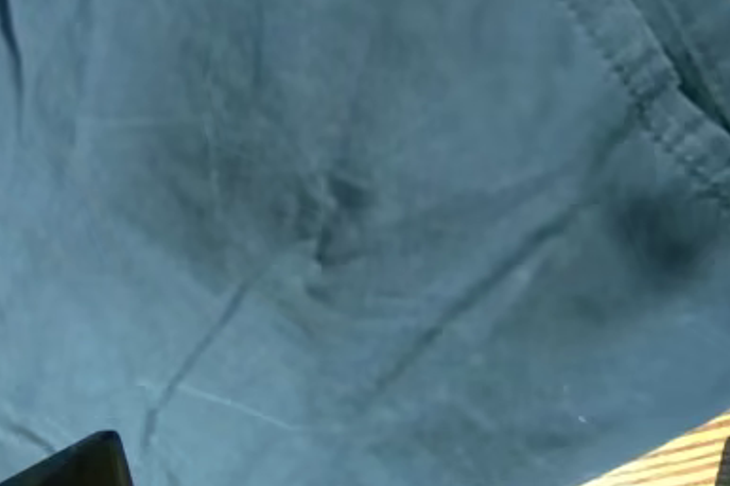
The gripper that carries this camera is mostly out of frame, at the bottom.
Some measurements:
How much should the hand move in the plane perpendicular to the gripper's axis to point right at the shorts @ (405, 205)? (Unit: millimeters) Approximately 9 millimetres to the left and 11 millimetres up.
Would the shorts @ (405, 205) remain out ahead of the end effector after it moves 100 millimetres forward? no
